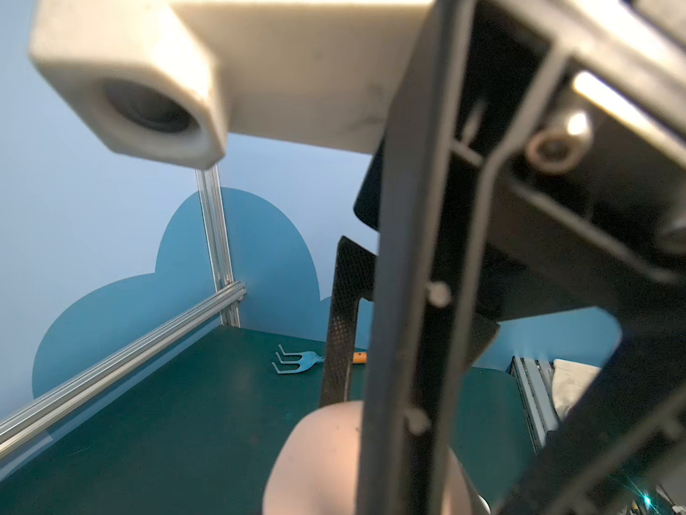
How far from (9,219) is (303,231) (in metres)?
0.45

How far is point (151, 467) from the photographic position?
0.43 metres

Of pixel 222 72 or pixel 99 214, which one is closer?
pixel 222 72

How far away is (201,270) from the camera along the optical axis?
0.76 meters

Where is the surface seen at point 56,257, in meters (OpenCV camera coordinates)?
(-0.424, 0.002, 0.492)

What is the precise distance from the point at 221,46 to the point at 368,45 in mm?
28

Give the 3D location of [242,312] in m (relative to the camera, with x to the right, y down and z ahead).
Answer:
(-0.268, 0.144, 0.847)

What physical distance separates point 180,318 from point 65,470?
28.0cm

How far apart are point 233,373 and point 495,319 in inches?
24.50

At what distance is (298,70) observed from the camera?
0.07 meters

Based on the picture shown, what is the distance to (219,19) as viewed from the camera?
6.3 centimetres

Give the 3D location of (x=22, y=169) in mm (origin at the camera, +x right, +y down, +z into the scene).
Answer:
(-425, -107, 456)

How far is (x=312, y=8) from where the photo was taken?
0.06 m

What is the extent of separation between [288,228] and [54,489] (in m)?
0.55

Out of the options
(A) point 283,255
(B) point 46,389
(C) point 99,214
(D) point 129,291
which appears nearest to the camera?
(B) point 46,389

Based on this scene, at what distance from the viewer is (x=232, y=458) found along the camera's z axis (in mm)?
445

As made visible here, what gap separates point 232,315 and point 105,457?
0.41 m

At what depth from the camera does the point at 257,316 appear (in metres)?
0.84

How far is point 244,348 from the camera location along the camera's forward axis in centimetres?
71.2

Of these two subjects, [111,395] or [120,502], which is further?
[111,395]

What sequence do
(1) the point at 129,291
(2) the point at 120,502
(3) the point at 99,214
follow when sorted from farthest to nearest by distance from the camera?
(1) the point at 129,291, (3) the point at 99,214, (2) the point at 120,502

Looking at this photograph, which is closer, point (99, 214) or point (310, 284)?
point (99, 214)

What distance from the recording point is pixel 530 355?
2.163 feet
